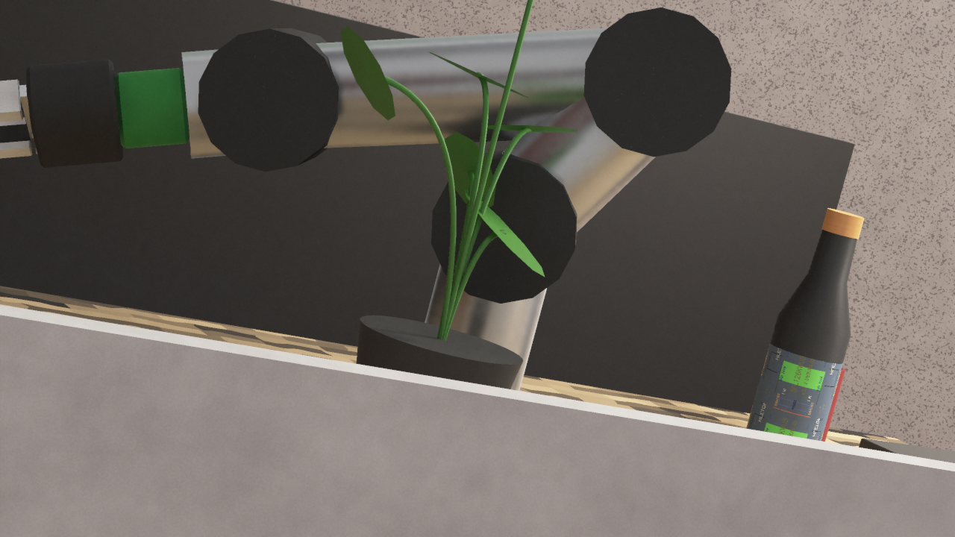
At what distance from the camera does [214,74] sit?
5.580ft

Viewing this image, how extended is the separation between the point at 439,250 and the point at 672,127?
18.8 cm

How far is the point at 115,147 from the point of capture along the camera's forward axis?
5.703 ft

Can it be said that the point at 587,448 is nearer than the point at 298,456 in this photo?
No

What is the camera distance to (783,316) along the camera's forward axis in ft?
6.016

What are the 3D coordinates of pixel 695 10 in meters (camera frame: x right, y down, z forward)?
(0.519, -0.613, 5.487)

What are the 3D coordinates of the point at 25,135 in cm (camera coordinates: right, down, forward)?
(-34.4, -10.1, 175.8)

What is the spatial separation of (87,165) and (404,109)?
1.665ft

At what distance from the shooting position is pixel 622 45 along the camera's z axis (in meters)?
1.627

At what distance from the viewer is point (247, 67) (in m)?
1.699

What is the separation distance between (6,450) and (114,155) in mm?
896

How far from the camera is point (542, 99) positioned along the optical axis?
166.8cm

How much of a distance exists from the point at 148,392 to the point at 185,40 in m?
1.253

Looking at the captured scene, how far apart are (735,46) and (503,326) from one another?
3.899 m

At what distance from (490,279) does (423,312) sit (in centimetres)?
64.3

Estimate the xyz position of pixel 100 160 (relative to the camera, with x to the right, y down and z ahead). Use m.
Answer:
(-0.288, -0.082, 1.762)

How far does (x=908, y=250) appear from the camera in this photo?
549.2 centimetres

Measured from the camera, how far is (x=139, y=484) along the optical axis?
0.905 metres

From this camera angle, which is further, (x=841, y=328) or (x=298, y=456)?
(x=841, y=328)

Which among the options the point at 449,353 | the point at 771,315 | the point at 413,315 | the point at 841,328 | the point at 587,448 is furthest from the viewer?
the point at 771,315

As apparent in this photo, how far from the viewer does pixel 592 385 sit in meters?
2.397

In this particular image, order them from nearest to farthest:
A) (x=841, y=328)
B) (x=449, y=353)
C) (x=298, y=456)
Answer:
(x=298, y=456) < (x=449, y=353) < (x=841, y=328)

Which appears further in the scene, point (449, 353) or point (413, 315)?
point (413, 315)
